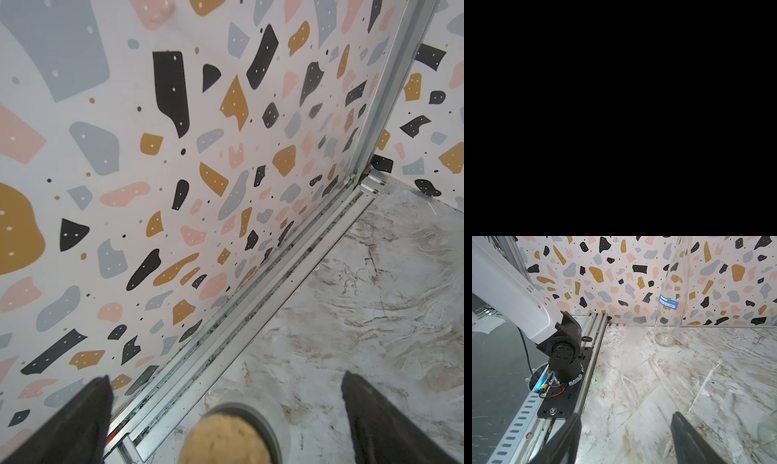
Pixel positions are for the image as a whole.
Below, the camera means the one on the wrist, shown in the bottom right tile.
[request] Estimate how much forward motion is left before the fingertips come level with the blue label at 668,302. In millimetres, please.
[reply] 292
[request] sideways offset the blue label at 668,302 vs gripper
In millimetres, please. Positive means right.
[reply] +104
[request] how far to the bottle at 666,327 from the fingertips
In millimetres, please.
[reply] 326
